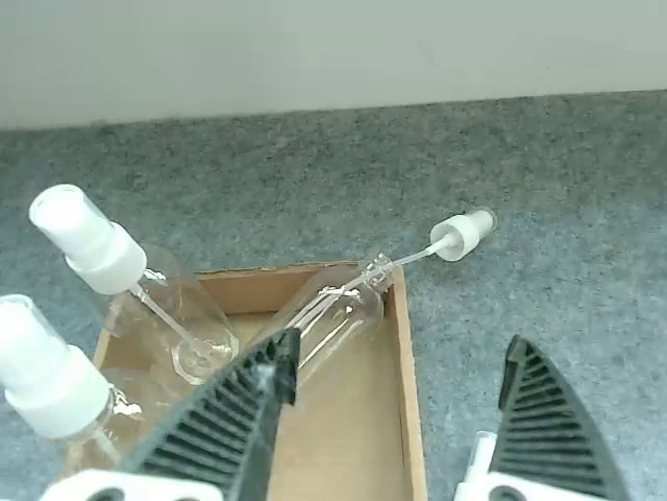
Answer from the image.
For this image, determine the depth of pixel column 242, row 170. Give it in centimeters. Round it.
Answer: 34 centimeters.
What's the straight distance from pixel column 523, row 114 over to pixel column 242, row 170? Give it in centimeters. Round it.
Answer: 21 centimeters.
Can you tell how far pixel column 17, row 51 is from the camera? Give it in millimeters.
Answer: 343 millimeters.
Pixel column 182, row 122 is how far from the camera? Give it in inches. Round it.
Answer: 15 inches.
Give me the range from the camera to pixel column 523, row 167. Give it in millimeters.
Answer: 312 millimeters.
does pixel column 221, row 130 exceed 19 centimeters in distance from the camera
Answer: Yes.
